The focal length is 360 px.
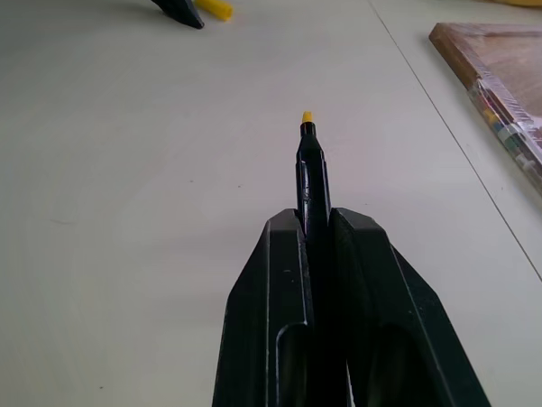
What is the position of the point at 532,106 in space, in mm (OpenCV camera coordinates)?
(246, -91, 337)

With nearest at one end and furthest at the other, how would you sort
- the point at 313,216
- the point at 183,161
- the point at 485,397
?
1. the point at 485,397
2. the point at 313,216
3. the point at 183,161

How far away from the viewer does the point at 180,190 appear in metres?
0.219

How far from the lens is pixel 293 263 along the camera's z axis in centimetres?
6.7

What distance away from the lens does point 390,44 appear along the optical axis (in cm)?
37.1

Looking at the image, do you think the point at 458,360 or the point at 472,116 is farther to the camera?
the point at 472,116

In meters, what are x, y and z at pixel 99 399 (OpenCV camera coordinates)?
(-0.074, 0.085, 0.151)

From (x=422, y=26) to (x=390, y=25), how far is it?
39 millimetres

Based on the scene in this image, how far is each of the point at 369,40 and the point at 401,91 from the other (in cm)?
8.1

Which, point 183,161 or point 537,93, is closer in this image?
point 183,161

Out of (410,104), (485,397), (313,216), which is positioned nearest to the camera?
(485,397)

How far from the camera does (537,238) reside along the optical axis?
265 mm

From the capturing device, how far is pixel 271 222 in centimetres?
8.9

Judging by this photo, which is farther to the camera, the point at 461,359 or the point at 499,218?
the point at 499,218

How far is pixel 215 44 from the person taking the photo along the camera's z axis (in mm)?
309

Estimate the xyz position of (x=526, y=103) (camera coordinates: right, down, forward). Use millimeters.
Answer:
(240, -94, 337)

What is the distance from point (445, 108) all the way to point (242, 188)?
0.216m

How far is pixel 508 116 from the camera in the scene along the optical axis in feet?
1.023

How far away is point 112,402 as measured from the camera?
0.496 feet

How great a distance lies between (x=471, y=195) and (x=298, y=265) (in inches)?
10.14

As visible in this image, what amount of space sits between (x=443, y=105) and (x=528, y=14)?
258mm

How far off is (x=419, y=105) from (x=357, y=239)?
293mm

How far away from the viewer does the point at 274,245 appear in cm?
7.2
